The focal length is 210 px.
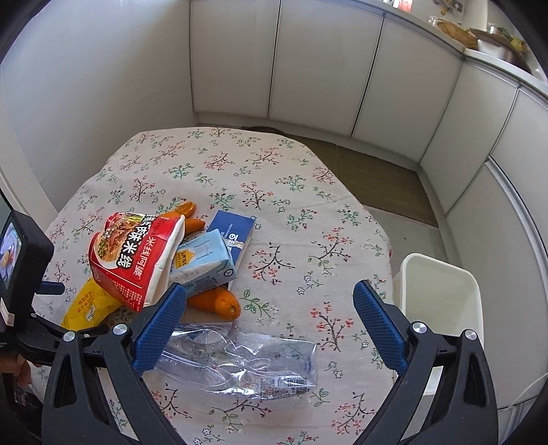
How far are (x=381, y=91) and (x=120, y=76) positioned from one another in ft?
3.230

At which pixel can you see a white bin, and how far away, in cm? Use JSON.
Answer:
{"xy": [442, 301], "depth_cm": 31.6}

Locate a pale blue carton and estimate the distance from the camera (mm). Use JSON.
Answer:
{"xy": [206, 260], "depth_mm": 193}

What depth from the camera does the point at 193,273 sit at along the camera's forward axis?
0.187 meters

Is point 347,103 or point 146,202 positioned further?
point 347,103

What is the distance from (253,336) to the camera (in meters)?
0.203

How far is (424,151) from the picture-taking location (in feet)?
2.635

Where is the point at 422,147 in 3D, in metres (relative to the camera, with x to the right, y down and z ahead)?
(0.757, -0.395, 0.789)

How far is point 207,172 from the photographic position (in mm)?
347

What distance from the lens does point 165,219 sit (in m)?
0.200

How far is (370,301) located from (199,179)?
0.315 metres

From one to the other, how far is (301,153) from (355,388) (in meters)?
0.415

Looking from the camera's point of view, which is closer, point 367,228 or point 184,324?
point 184,324

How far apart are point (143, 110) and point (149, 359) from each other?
83.1 cm

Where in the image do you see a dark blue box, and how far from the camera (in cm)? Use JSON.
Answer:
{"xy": [233, 229], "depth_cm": 26.5}

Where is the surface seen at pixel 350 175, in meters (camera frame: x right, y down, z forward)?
(0.342, -0.217, 0.830)

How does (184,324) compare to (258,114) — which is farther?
(258,114)

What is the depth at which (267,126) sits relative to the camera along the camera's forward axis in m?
0.970

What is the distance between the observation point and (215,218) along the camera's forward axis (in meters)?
0.274

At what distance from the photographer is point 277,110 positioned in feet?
2.854
